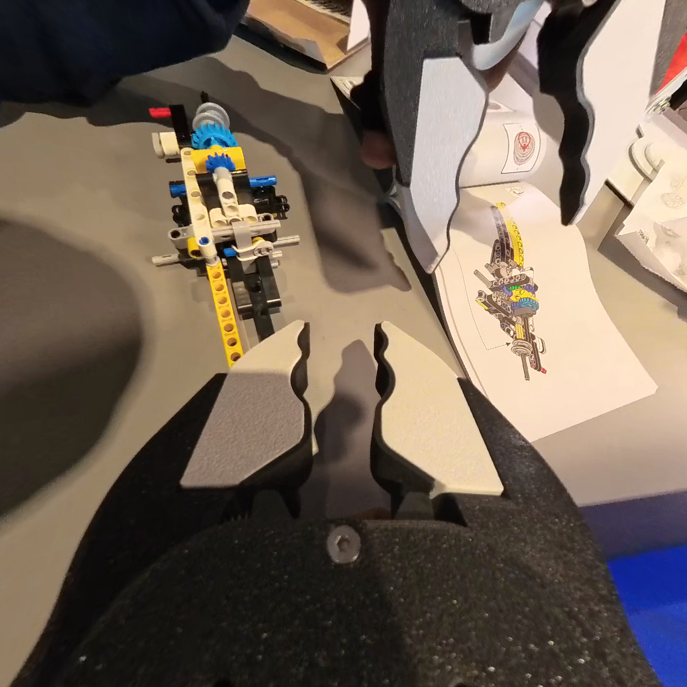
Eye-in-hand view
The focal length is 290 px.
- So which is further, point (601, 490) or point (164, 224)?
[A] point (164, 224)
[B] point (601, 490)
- A
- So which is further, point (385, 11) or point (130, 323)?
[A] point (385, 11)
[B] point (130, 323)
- B
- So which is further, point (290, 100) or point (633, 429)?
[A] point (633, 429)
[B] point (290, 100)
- B
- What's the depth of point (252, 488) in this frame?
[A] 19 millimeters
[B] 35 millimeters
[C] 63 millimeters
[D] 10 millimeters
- C
